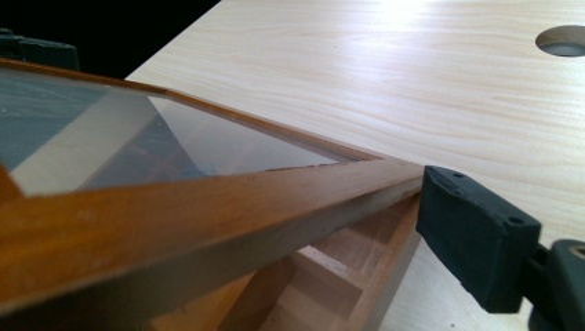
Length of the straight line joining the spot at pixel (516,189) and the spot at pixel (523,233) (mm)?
Around 178 mm
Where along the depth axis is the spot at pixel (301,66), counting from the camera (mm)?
Around 370 mm
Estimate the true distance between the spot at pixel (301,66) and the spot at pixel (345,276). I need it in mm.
Around 279 mm
